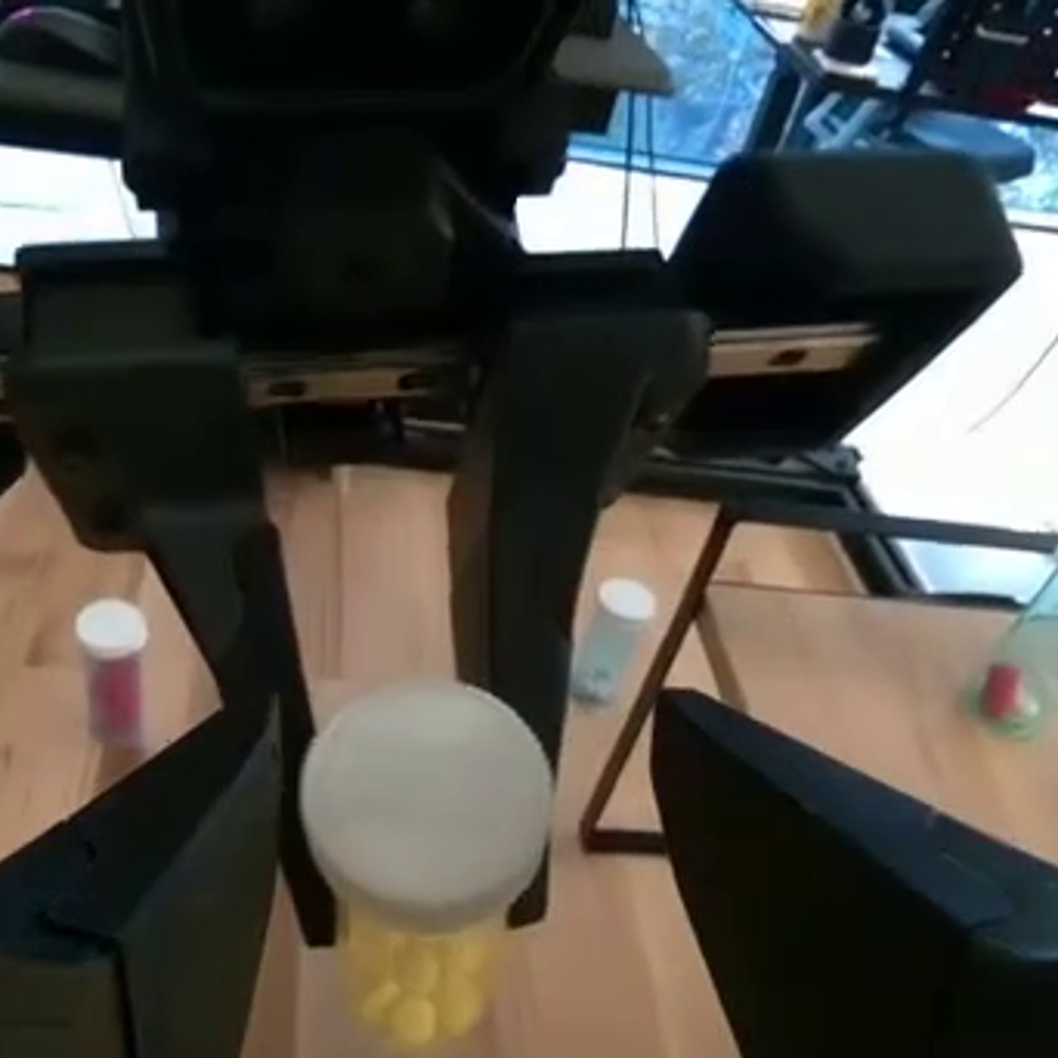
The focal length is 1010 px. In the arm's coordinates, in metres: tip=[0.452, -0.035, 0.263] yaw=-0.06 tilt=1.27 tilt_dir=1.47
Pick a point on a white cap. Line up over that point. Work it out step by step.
White cap: at (425, 778)
Going straight down, the gripper lands at: (484, 727)
Error right in the picture ~ -0.007 m
Error up in the picture ~ -0.011 m
Picture right, in the arm's axes = (cos(yaw), sin(yaw)) = (cos(-0.06), sin(-0.06)) = (0.998, -0.060)
Picture up, in the arm's axes = (-sin(yaw), cos(yaw)) = (0.060, 0.998)
Move = error right * picture right + error up * picture up = -0.007 * (0.998, -0.060) + (-0.011) * (0.060, 0.998) = (-0.008, -0.011) m
Goal = tip + move = (0.452, -0.035) + (-0.008, -0.011) = (0.444, -0.046) m
Distance to move = sqrt((-0.008)**2 + (-0.011)**2) = 0.014 m
Lined up to begin with (within 0.02 m)? 0.014 < 0.02, so yes
